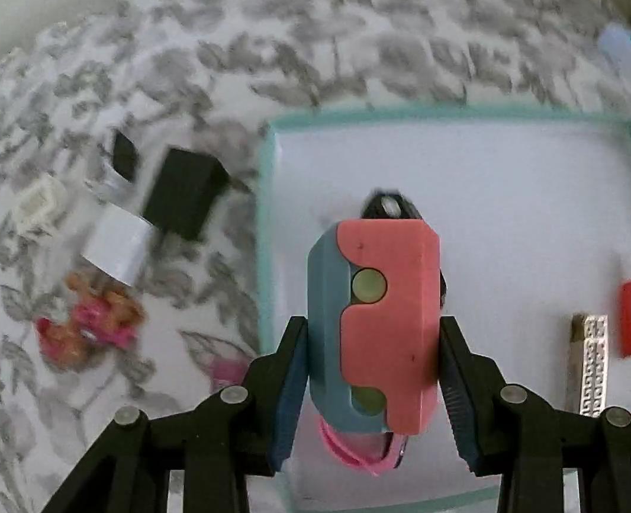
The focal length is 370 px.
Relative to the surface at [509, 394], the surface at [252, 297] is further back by 14.5 cm.
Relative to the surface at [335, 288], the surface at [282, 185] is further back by 12.3 cm.
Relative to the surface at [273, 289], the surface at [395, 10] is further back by 7.7 cm.
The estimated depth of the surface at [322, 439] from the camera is 18.4 cm.
